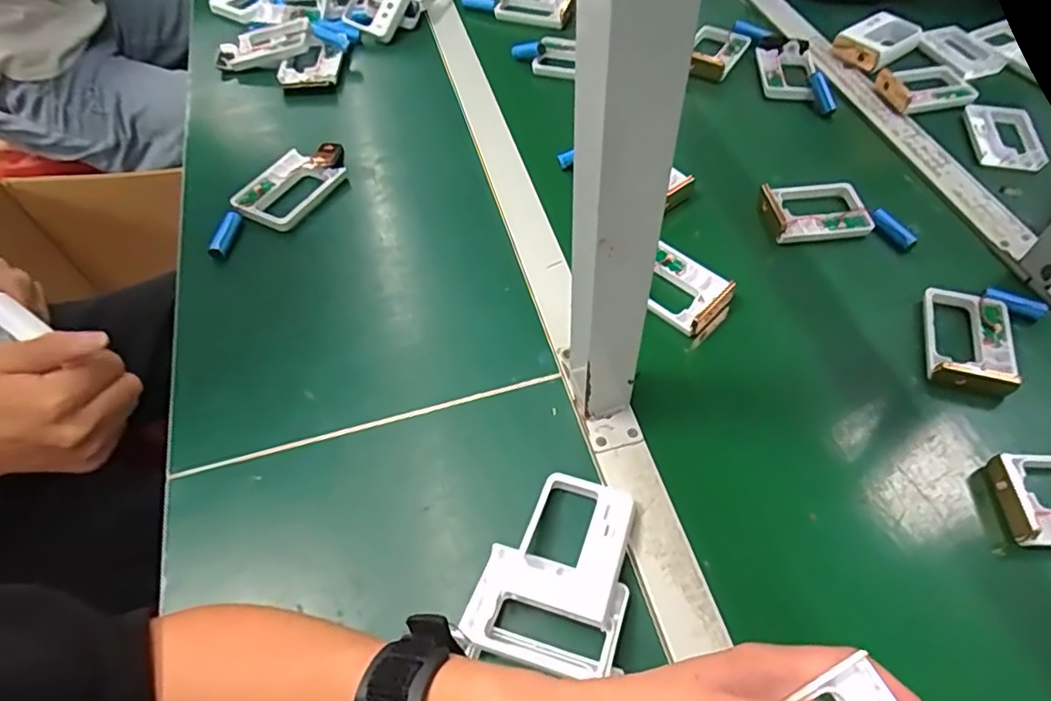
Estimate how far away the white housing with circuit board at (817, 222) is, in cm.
60.1
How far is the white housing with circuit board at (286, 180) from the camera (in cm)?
61.1
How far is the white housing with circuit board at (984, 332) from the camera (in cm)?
51.2
